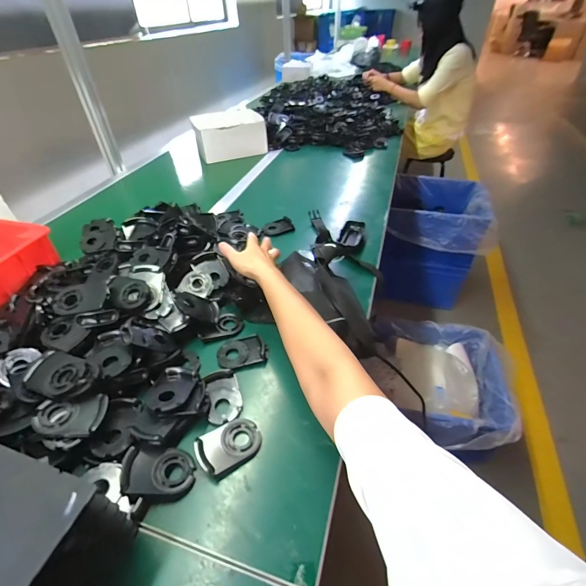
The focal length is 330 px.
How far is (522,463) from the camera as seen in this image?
1.095 m

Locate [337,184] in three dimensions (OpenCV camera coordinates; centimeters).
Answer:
(16.9, -41.2, 123.1)

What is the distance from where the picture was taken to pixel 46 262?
0.704m

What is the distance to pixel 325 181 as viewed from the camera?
126.0cm

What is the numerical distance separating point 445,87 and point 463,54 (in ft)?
0.478

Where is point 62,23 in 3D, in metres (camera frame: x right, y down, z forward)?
(-0.615, -0.717, 0.866)

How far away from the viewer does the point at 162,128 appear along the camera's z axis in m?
2.171

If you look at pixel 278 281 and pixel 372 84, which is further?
pixel 372 84

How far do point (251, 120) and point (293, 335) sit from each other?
3.338ft

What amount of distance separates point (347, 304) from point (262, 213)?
30.11 inches

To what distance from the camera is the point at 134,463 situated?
39.5 centimetres

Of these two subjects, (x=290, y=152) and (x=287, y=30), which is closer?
(x=290, y=152)

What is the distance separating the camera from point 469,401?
1.098m

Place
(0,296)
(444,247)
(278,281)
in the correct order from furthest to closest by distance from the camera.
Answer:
1. (444,247)
2. (0,296)
3. (278,281)

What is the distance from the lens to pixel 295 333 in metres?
0.408

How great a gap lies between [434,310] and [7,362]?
182.2 cm

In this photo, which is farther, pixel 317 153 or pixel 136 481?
pixel 317 153

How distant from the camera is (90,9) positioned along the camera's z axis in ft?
6.479

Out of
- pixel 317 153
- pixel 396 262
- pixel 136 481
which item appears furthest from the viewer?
pixel 396 262

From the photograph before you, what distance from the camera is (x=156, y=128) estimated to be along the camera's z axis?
2139 millimetres

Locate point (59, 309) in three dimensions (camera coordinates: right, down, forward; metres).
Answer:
(-0.368, 0.026, 0.514)

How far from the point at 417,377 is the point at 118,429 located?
3.553 feet

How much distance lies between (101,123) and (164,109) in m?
1.335
